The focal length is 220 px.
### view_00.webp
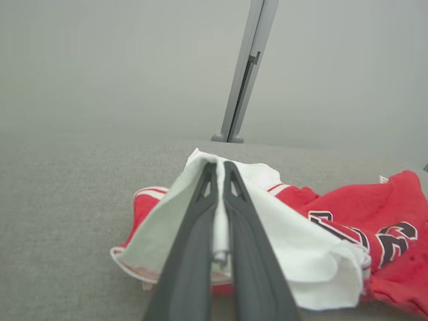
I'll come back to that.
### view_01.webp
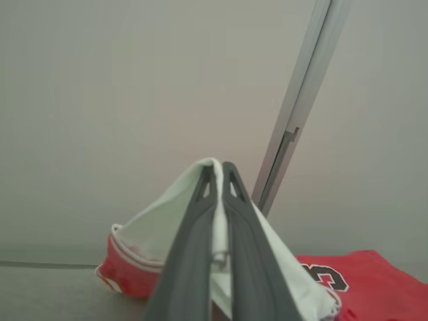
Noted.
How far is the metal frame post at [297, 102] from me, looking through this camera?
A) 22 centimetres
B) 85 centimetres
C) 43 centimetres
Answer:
C
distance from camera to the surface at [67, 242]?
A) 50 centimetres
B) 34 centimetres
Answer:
A
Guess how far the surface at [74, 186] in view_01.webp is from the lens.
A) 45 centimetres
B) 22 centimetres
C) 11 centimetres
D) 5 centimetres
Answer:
A
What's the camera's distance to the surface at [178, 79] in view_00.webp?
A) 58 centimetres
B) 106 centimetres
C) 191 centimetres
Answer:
A
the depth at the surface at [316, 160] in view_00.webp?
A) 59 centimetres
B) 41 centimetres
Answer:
B
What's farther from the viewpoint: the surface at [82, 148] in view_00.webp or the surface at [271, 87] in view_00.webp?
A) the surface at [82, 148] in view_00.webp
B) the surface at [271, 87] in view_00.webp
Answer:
B
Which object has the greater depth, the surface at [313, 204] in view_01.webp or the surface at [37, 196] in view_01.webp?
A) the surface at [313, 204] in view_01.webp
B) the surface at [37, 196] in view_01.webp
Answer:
A
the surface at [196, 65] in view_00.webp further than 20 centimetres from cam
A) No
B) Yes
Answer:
B
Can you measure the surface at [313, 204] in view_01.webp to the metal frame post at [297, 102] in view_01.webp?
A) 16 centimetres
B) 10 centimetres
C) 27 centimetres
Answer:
C
